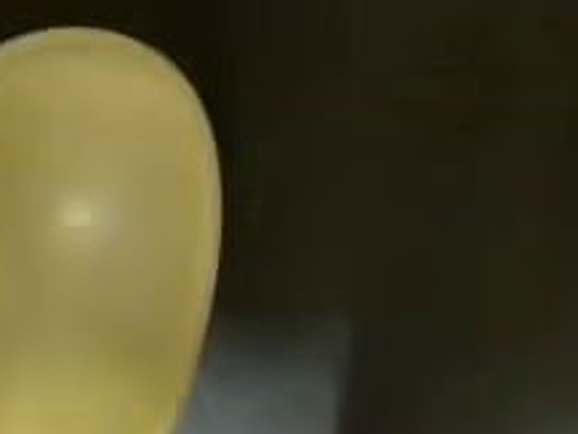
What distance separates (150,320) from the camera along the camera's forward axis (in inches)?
3.08

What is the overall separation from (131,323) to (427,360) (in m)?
0.03

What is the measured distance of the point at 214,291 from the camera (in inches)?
3.29

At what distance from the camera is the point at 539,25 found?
8.0 centimetres

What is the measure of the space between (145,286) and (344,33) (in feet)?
0.09

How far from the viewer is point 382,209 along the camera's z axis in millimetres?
84

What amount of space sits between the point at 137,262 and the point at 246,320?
15 mm

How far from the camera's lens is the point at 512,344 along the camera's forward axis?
9.2cm

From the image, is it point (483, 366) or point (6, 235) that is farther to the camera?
point (483, 366)

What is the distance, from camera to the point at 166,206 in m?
0.08

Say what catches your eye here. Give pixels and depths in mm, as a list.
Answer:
- pale yellow spoon (33,307): 73 mm

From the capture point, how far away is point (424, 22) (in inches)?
3.08

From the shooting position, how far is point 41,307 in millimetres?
74

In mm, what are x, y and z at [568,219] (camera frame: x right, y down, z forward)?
(25, 0, 88)

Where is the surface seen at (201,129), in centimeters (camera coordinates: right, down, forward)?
(-0.8, -0.7, 7.4)
